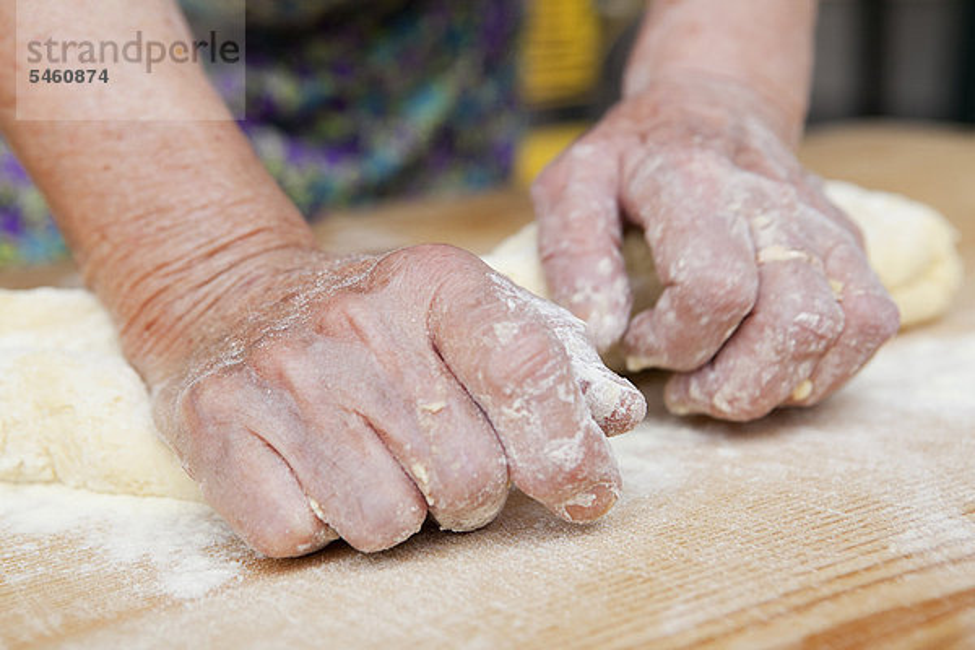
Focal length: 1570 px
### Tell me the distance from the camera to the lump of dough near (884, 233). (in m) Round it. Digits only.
0.54

